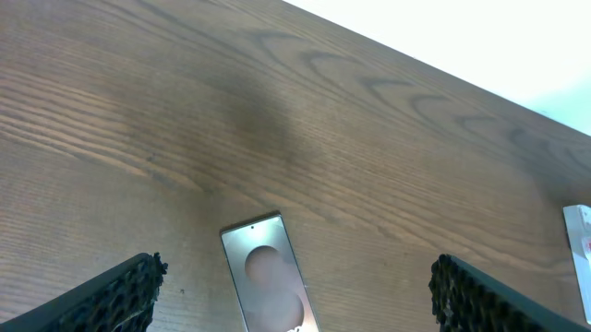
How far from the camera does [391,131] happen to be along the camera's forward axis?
0.487 meters

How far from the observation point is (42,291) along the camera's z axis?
275 millimetres

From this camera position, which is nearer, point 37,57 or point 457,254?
point 37,57

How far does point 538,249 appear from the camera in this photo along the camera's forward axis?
51.5 centimetres

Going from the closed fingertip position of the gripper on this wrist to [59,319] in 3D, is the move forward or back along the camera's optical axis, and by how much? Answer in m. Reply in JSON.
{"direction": "back", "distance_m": 0.036}

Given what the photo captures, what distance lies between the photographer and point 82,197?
0.310 meters

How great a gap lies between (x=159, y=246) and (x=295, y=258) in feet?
0.510

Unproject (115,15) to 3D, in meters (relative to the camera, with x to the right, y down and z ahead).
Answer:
(-0.239, -0.199, 0.390)

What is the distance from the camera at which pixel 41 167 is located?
30.6 cm

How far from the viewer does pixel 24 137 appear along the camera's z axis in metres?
0.310

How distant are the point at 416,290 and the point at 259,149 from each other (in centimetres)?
28.6

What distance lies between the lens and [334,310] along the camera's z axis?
1.184 feet

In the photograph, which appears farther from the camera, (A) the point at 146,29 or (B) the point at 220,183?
(A) the point at 146,29

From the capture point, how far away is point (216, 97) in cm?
40.0

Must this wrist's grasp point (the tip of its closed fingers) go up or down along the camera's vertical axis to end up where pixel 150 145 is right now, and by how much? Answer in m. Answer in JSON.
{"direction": "up", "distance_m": 0.058}

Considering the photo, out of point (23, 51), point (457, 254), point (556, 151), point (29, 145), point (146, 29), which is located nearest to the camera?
point (29, 145)

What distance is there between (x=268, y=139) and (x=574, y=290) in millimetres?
583

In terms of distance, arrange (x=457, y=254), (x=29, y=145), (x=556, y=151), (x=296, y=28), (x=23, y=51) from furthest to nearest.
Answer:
(x=556, y=151) > (x=296, y=28) > (x=457, y=254) > (x=23, y=51) > (x=29, y=145)

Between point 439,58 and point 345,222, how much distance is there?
1.246ft

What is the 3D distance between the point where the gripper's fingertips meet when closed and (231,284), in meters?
0.266

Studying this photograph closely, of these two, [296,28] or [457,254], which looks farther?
[296,28]

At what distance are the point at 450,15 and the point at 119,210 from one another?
0.549 metres

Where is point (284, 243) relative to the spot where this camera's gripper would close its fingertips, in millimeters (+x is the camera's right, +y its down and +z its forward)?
(-14, 58, 260)

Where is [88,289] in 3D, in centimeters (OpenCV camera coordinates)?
(-4.9, 2.9, 7.0)

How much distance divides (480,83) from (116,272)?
0.699 m

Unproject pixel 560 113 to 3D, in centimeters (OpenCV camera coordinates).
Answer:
(57.6, -11.5, 64.9)

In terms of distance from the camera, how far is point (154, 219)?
326 millimetres
